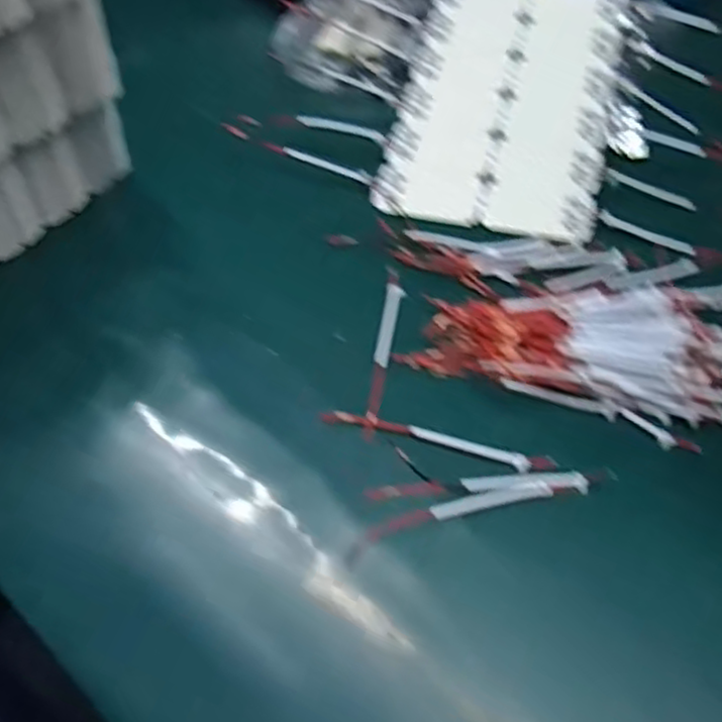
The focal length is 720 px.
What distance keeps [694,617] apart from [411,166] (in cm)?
41.2

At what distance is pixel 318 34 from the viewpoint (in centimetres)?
74.7

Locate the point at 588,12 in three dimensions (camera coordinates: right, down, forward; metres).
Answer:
(0.215, -0.330, 0.680)

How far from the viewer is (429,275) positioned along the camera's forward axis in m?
0.560

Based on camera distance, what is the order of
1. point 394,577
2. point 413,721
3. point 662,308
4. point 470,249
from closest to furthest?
point 413,721
point 394,577
point 662,308
point 470,249

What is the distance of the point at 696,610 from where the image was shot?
1.328 ft

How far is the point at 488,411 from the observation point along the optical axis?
0.485 m

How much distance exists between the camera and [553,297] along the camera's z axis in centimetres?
52.2

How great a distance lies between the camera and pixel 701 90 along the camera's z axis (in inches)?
25.24

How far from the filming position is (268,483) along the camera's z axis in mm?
453

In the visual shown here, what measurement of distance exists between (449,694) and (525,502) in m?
0.121

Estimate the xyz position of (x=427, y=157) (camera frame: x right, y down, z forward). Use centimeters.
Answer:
(5.9, -17.9, 63.3)

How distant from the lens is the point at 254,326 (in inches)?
21.11

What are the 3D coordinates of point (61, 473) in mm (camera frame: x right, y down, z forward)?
(-191, 71, 459)

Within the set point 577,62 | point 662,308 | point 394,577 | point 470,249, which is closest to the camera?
point 394,577

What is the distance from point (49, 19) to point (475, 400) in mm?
383

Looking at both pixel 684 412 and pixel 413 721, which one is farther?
pixel 684 412

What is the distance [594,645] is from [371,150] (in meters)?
0.437

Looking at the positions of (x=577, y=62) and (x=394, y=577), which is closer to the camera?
(x=394, y=577)

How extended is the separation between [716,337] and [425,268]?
0.701 ft

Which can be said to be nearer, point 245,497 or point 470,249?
point 245,497

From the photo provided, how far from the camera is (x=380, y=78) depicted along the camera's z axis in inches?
27.76

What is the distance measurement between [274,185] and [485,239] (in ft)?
0.606
